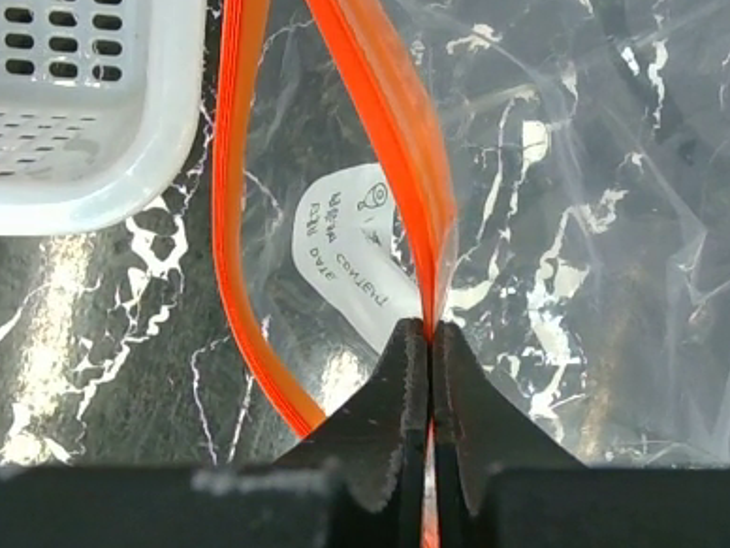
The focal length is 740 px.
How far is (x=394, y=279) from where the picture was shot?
0.312 m

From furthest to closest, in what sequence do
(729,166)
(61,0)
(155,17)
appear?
(729,166) → (61,0) → (155,17)

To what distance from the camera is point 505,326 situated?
317 mm

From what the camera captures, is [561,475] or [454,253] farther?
[454,253]

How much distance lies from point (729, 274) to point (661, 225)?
4.0 cm

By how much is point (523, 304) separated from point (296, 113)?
12.5 cm

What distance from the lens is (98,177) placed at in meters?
0.201

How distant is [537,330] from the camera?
0.318 m

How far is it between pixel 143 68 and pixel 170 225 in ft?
0.203

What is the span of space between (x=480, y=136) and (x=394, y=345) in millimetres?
191

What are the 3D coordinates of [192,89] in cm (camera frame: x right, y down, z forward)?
(-4.5, -4.9, 19.7)

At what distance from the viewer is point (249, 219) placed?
30.6 cm

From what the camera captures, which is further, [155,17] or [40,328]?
[40,328]

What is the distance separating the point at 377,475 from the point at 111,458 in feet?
0.896

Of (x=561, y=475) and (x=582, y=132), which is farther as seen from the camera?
(x=582, y=132)

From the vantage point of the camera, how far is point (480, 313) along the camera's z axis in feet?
1.037

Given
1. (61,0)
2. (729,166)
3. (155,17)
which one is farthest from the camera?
(729,166)

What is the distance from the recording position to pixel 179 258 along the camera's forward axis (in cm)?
30.8

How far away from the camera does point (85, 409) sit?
0.318 meters

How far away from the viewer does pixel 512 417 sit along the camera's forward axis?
0.314 ft

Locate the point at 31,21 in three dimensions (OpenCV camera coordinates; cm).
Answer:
(-12.6, -9.6, 28.7)

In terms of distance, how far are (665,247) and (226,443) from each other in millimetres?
208

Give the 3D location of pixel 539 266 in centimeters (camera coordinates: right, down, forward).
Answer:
(7.5, -0.3, 31.3)
